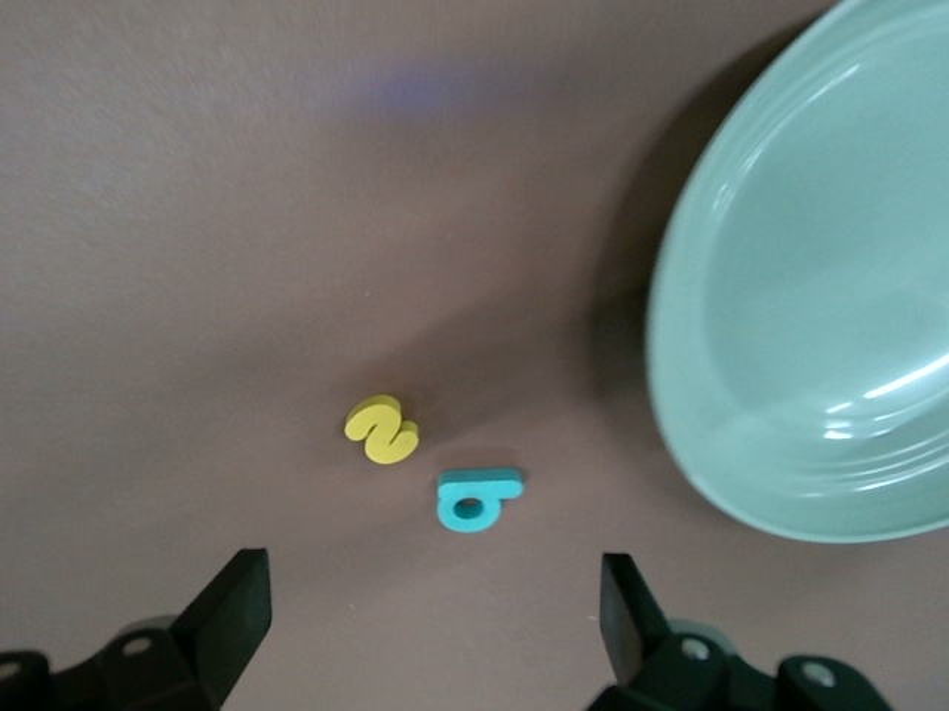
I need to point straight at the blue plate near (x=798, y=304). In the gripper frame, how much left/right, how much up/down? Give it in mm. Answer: Right: 122 mm; up: 74 mm.
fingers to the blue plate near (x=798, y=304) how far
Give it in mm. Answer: 148 mm.
